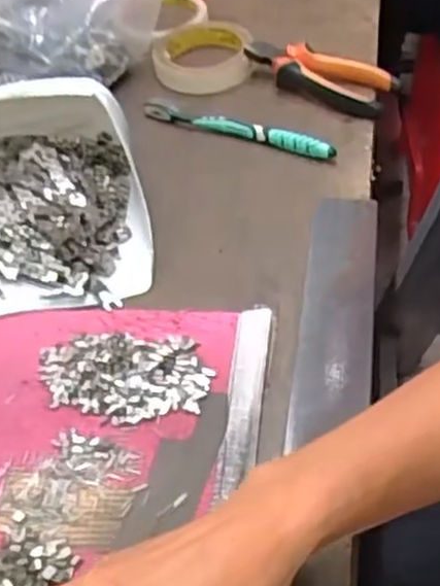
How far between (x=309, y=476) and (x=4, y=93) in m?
0.379

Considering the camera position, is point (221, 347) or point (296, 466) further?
point (221, 347)

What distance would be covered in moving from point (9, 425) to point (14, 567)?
0.315ft

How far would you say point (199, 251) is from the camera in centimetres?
56.6

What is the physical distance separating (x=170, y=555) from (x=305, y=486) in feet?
0.209

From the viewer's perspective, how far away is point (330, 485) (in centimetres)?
32.8

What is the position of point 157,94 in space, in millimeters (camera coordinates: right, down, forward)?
(-56, -185, 705)

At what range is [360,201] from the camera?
0.569 meters

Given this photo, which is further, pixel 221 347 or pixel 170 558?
pixel 221 347

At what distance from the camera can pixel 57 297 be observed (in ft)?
1.760

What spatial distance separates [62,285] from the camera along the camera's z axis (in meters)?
0.538

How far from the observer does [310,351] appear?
47.4 cm

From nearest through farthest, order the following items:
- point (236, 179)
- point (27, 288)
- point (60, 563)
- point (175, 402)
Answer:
point (60, 563), point (175, 402), point (27, 288), point (236, 179)

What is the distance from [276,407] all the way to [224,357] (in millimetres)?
47

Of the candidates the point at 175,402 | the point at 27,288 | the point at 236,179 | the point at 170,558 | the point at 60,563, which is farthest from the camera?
the point at 236,179

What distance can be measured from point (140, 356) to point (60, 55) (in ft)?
1.061

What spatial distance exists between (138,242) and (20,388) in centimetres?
14.0

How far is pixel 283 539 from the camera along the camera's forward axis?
316 mm

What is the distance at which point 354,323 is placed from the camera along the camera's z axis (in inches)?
19.35

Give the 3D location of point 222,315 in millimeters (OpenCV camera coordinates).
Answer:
(3, 15, 500)

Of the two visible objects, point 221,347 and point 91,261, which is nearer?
point 221,347

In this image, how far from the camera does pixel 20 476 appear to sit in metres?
0.443

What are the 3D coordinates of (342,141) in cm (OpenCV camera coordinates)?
(10.9, -13.4, 64.6)
